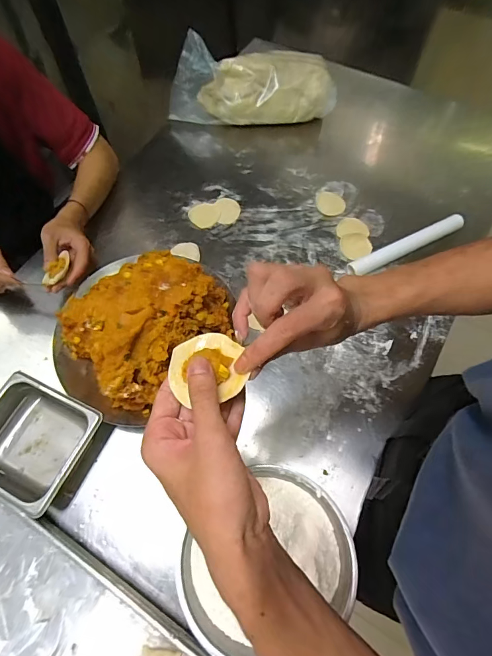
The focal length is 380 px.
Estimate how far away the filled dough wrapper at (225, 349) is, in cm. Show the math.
Edges: (167, 374), (249, 374)
Actual size ≈ 6.8 cm
Apparent size = 249 − 167 = 82 px
Depth = focal length × actual size / apparent size = 380 × 6.8 / 82 = 31.5 cm
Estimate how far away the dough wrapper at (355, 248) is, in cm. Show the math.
Edges: (339, 247), (372, 247)
Actual size ≈ 6.9 cm
Apparent size = 372 − 339 = 33 px
Depth = focal length × actual size / apparent size = 380 × 6.9 / 33 = 79.5 cm
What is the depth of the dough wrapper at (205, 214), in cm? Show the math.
Edges: (187, 214), (219, 214)
Actual size ≈ 7.0 cm
Apparent size = 219 − 187 = 32 px
Depth = focal length × actual size / apparent size = 380 × 7.0 / 32 = 83.1 cm
